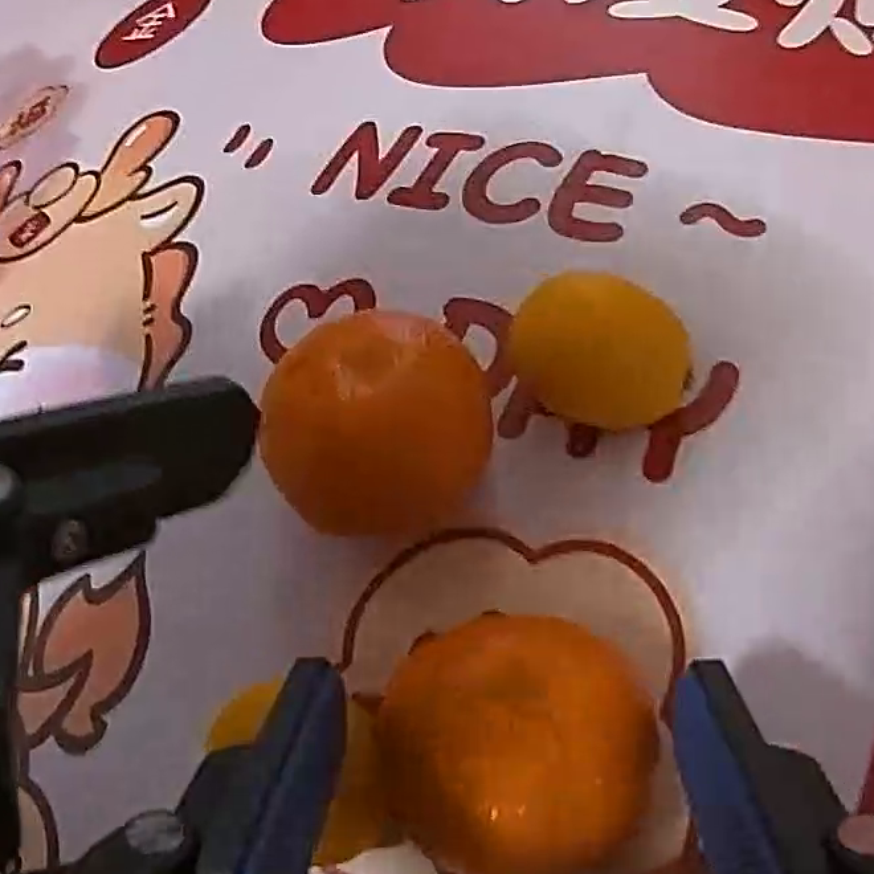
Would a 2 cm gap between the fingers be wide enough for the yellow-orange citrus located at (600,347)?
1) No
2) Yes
1) No
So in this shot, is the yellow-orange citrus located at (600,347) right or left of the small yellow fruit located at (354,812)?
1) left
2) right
2) right
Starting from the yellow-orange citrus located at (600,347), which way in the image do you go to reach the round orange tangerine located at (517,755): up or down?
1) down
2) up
1) down
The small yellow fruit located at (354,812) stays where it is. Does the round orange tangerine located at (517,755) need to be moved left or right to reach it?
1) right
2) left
2) left
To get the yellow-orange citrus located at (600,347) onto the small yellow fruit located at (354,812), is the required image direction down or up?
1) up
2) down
2) down
